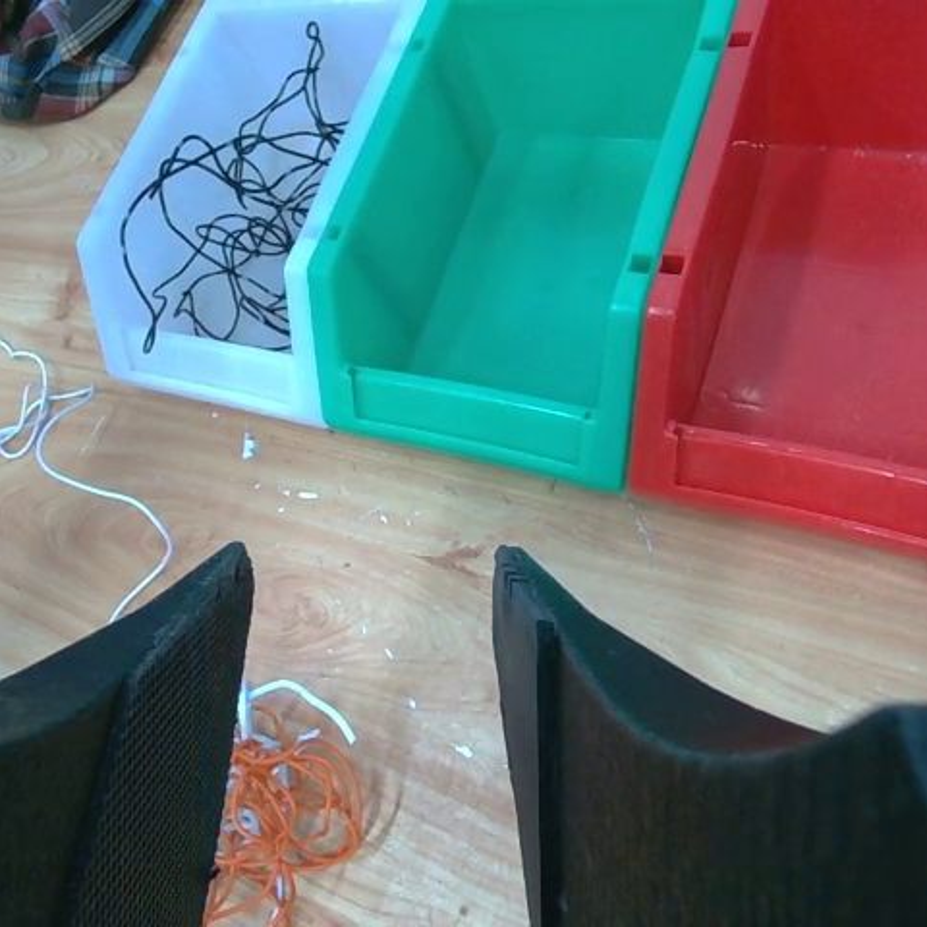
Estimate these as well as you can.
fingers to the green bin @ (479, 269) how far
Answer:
246mm
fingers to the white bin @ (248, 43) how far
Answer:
328mm
